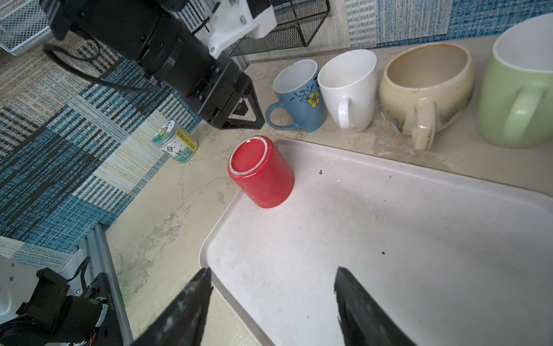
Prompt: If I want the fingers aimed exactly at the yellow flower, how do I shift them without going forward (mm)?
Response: Right by 67 mm, up by 41 mm.

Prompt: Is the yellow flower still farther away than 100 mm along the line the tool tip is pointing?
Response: Yep.

